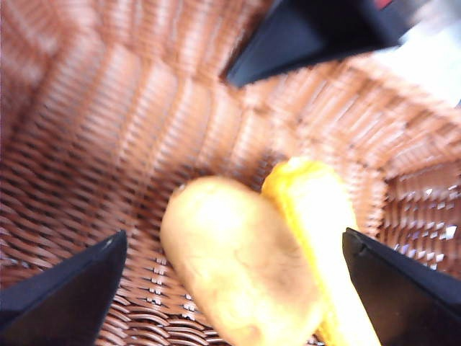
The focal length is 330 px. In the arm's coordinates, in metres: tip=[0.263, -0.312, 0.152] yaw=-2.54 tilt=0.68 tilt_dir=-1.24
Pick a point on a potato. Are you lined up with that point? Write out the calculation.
Potato: at (234, 254)
Where the gripper would land if lowered vertically: (225, 244)
Offset right in the picture ≈ 0.004 m
Offset up in the picture ≈ -0.004 m
Picture right, in the arm's axes = (cos(yaw), sin(yaw)) = (cos(-2.54), sin(-2.54)) = (-0.824, -0.566)
Picture up, in the arm's axes = (-sin(yaw), cos(yaw)) = (0.566, -0.824)
Move = offset right * picture right + offset up * picture up = 0.004 * (-0.824, -0.566) + (-0.004) * (0.566, -0.824) = (-0.006, 0.001) m
Goal = tip + move = (0.263, -0.312) + (-0.006, 0.001) = (0.257, -0.311) m
Distance to move = sqrt((-0.006)^2 + 0.001^2) = 0.006 m
Lined up (within 0.02 m)? 0.006 < 0.02, so yes
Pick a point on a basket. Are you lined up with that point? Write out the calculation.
Basket: at (120, 111)
Where the gripper would land if lowered vertically: (225, 244)
Offset right in the picture ≈ -0.057 m
Offset up in the picture ≈ 0.076 m
Picture right, in the arm's axes = (cos(yaw), sin(yaw)) = (cos(-2.54), sin(-2.54)) = (-0.824, -0.566)
Picture up, in the arm's axes = (-sin(yaw), cos(yaw)) = (0.566, -0.824)
Move = offset right * picture right + offset up * picture up = -0.057 * (-0.824, -0.566) + 0.076 * (0.566, -0.824) = (0.090, -0.030) m
Goal = tip + move = (0.263, -0.312) + (0.090, -0.030) = (0.353, -0.342) m
Distance to move = sqrt(0.090^2 + (-0.030)^2) = 0.095 m
Lined up (within 0.02 m)? 0.095 >= 0.02, so no
